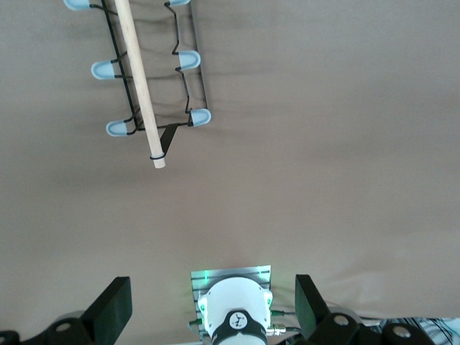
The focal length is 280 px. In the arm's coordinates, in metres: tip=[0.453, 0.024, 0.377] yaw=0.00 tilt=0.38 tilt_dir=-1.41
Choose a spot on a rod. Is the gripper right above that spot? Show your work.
Rod: pixel (125, 17)
Spot straight below the gripper: (212, 116)
Error right in the image ≈ -0.081 m
Error up in the image ≈ 0.150 m
Image right, in the arm's axes = (cos(yaw), sin(yaw)) = (cos(0.00), sin(0.00)) = (1.000, 0.000)
Image up, in the arm's axes = (-sin(yaw), cos(yaw)) = (0.000, 1.000)
Move = error right × image right + error up × image up = -0.081 × (1.000, 0.000) + 0.150 × (0.000, 1.000) = (-0.081, 0.150) m
Goal = tip + move = (0.453, 0.024) + (-0.081, 0.150) = (0.372, 0.174) m
Distance to move = √((-0.081)² + 0.150²) = 0.170 m
Lined up (within 0.02 m)? 0.170 ≥ 0.02, so no
